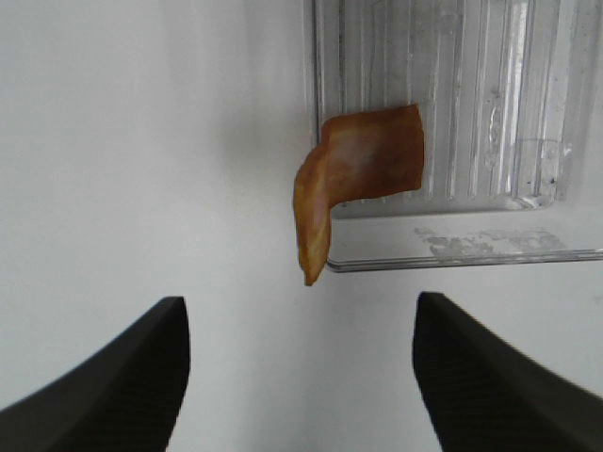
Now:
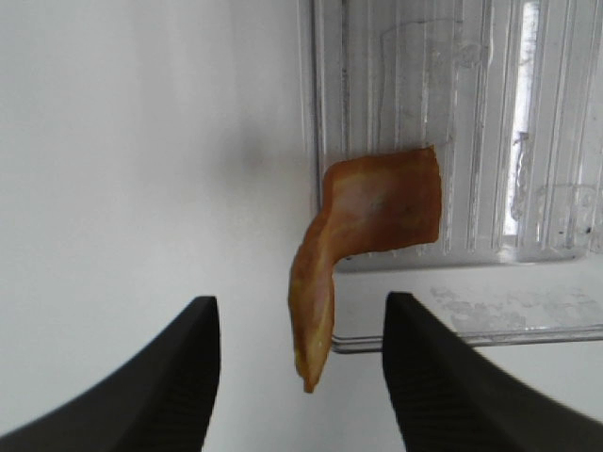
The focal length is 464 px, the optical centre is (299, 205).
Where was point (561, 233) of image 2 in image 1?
[528, 183]
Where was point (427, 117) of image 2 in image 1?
[411, 78]
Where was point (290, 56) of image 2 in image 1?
[293, 25]
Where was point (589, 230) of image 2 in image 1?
[553, 180]
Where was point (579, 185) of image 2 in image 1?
[544, 139]
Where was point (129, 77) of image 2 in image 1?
[155, 42]
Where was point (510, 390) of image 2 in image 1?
on the gripper
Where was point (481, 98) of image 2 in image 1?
[458, 62]
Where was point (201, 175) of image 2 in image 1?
[216, 129]
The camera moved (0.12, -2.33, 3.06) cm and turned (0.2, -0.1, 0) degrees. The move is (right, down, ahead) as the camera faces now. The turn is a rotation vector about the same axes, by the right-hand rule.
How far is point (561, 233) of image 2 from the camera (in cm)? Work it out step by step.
In image 1: (528, 183)
Lens distortion: small
Without the rotation = (528, 183) rotated by (-0.2, 0.1, 0) degrees = (529, 185)
Shift in y = 185 - 233 = -48 px
Pixels from centre = 185 - 205 = -20 px
Depth = (focal length * move down - pixels from centre * move ahead) / shift = (464 * (-2.33) - (-20) * 3.06) / (-48) = (-1081.12 - (-61.2)) / (-48) = -1019.92 / (-48) = 21.2 cm
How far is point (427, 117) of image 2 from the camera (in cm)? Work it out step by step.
In image 1: (411, 78)
Lens distortion: small
Without the rotation = (411, 78) rotated by (-0.2, 0.1, 0) degrees = (412, 80)
Shift in y = 80 - 117 = -37 px
Pixels from centre = 80 - 205 = -125 px
Depth = (focal length * move down - pixels from centre * move ahead) / shift = (464 * (-2.33) - (-125) * 3.06) / (-37) = (-1081.12 - (-382.5)) / (-37) = -698.62 / (-37) = 18.9 cm
